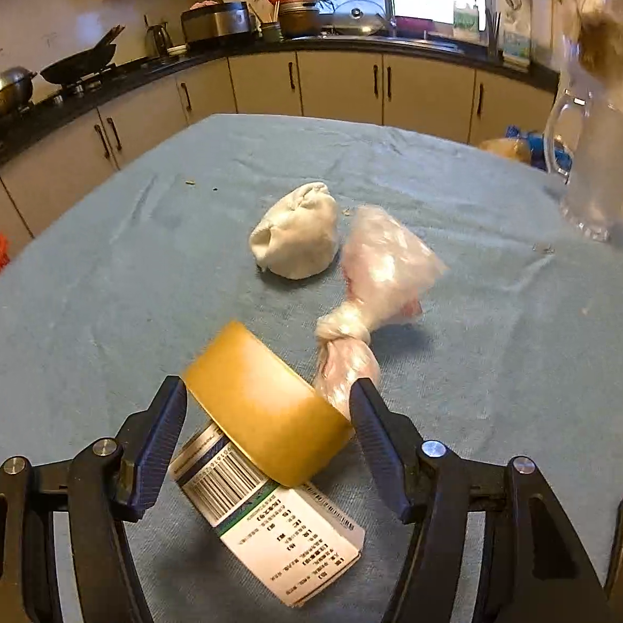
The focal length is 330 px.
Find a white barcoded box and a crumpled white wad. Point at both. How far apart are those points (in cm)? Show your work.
White barcoded box: pixel (272, 526), depth ≈ 9.7 cm
Crumpled white wad: pixel (299, 238), depth ≈ 19.7 cm
Gap across the image ≈ 11.9 cm
Depth gap = 19.7 - 9.7 = 10.0 cm
Distance = √(gap across the image² + depth gap²) = √(11.9² + 10.0²) = 15.5 cm
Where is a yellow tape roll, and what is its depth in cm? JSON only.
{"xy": [267, 403], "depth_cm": 11.0}
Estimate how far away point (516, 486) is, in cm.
5.2
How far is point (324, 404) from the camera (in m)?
0.106
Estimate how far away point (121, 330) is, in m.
0.211
